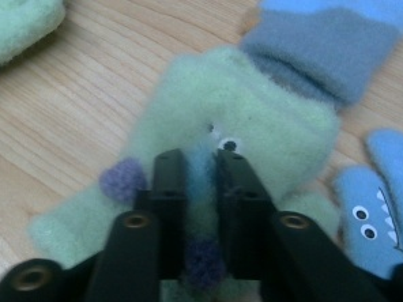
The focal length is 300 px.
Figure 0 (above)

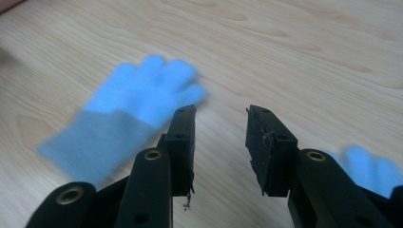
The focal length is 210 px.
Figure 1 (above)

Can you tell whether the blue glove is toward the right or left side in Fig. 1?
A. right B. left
B. left
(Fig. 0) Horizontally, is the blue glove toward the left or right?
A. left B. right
B. right
